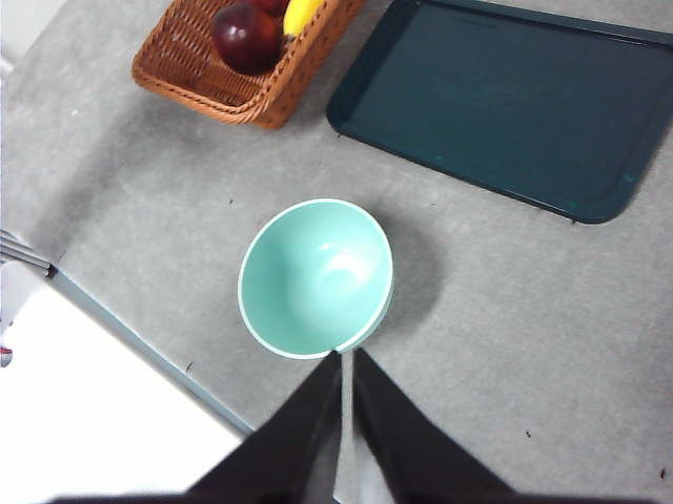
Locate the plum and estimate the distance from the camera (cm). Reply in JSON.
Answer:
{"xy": [247, 35], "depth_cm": 45.3}

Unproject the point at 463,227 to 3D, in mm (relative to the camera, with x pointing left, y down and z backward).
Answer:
(-92, -18, -369)

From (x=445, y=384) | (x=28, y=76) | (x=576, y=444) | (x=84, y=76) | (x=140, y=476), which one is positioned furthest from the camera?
(x=28, y=76)

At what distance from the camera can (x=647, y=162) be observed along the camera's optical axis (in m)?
0.332

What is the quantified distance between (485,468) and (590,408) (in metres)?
0.270

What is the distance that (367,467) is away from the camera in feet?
0.319

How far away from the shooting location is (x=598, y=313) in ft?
1.032

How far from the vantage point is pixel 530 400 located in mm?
311

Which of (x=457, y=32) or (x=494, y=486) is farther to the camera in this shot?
(x=457, y=32)

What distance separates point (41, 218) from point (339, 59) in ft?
1.261

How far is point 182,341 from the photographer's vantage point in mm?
422

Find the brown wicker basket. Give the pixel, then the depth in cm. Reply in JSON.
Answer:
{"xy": [201, 79], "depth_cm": 52.5}

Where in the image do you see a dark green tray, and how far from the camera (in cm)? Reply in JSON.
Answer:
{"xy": [505, 100], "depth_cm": 39.0}

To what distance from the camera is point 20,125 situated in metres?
0.634

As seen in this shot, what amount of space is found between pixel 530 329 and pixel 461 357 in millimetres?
51

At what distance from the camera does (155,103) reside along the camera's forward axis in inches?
21.70

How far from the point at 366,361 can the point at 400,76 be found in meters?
0.379

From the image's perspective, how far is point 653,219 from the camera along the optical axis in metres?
0.323

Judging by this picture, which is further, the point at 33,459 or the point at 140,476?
the point at 33,459

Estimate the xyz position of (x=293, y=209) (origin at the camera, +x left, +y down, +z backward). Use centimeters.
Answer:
(4.0, -3.2, -37.1)
